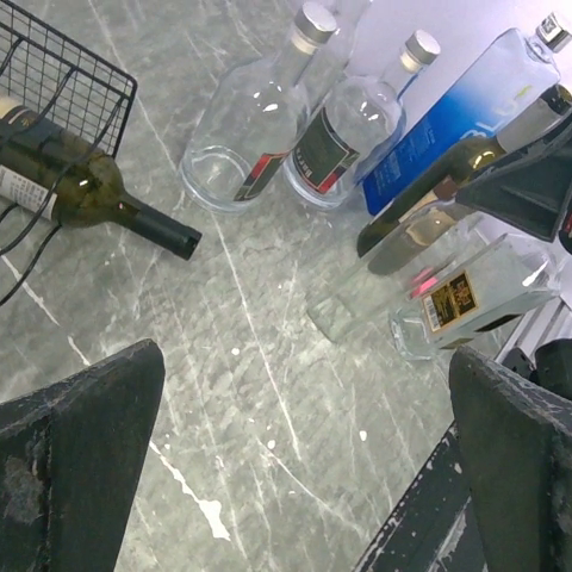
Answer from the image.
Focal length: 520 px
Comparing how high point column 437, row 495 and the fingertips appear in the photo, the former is lower.
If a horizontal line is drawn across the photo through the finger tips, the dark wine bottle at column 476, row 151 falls above it.
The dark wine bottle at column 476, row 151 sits 0.430 meters from the gripper's fingertips.
